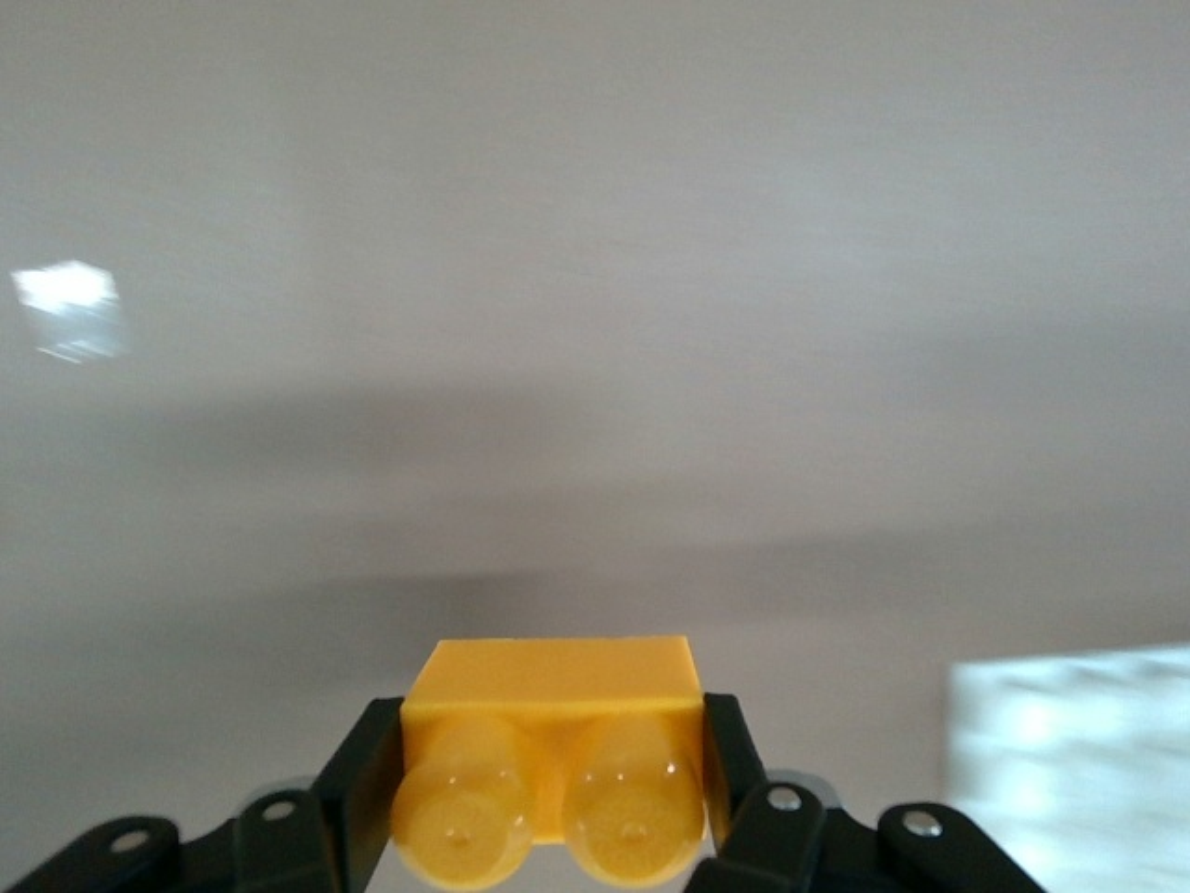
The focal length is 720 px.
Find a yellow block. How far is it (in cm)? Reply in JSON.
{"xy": [540, 739], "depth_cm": 14.3}
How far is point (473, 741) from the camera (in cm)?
13.6
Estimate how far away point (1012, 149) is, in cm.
27.3
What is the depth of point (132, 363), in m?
0.269
